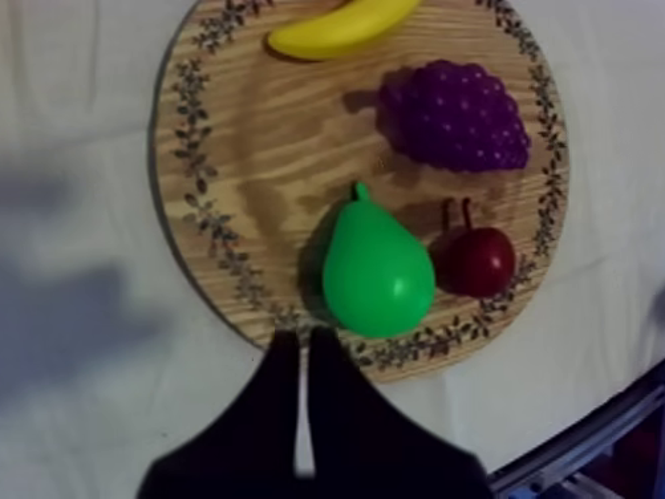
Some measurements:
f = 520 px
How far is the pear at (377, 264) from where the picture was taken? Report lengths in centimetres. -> 30.3 centimetres.
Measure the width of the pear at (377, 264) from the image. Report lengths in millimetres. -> 76 millimetres.
